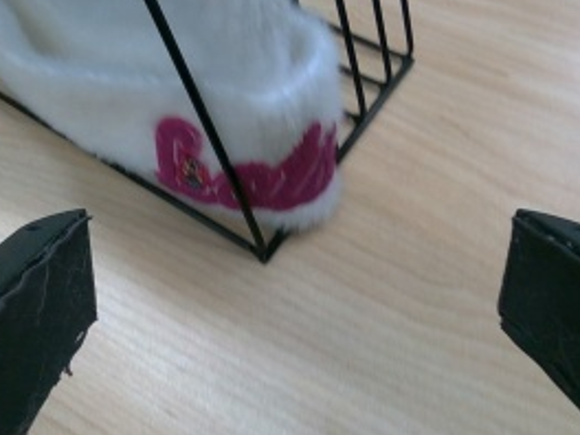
Q1. So which is further, the surface at x=214, y=132 or the surface at x=297, y=317?
A1. The surface at x=297, y=317

Q2. Which one is closer to the lens, the surface at x=284, y=348 or the surface at x=86, y=163, in this image?
A2. The surface at x=284, y=348

Q3. Could you work out the distance between the surface at x=1, y=372 and the surface at x=297, y=317?
A3. Approx. 13.0 cm

Q4. Ranking the surface at x=1, y=372 and the surface at x=271, y=304 by distance from the camera, which comes out farther?
A4. The surface at x=271, y=304

